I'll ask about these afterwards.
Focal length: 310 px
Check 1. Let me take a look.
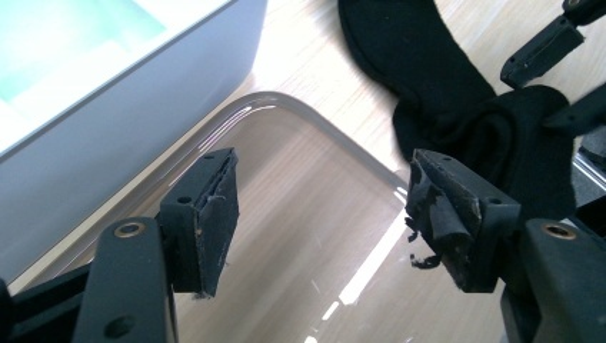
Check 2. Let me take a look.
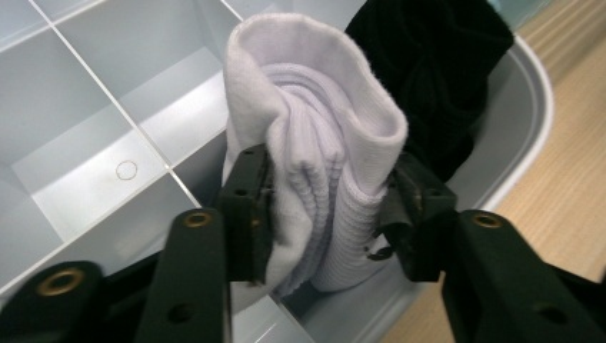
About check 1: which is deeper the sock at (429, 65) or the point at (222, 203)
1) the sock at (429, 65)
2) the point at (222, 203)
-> 1
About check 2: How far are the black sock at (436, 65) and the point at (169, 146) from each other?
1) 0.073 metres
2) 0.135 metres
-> 2
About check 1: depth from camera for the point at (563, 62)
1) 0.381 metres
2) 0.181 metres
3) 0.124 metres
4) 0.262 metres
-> 4
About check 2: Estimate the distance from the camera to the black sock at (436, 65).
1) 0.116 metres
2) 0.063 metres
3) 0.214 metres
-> 1
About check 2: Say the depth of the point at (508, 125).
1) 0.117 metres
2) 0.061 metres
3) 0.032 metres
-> 1
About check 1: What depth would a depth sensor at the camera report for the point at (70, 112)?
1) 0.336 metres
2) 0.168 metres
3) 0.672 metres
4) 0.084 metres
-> 4
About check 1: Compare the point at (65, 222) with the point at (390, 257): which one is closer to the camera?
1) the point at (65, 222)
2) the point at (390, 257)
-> 1
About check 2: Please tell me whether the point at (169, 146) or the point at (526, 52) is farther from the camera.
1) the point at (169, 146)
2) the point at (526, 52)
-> 1
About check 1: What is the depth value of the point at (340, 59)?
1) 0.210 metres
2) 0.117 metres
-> 1
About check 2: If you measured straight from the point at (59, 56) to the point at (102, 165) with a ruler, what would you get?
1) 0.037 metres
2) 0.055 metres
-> 2
